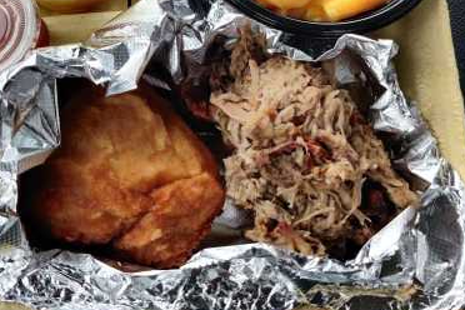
Give the depth of the aluminum foil wrapper relative to the camera. Give it in cm.

38.0 cm

Give the depth of the pulled pork relative to the camera. Give it in cm.

39.6 cm

Give the depth of the golden brown fry bread relative to the camera. Give it in cm.

41.0 cm

Give the depth of point column 234, row 193 relative to the camera. Give it in cm.

40.3 cm

Give the depth of point column 220, row 101 relative to the camera. Give it in cm.

41.7 cm

Give the depth of point column 243, row 53 relative to the camera. Give it in cm.

42.3 cm

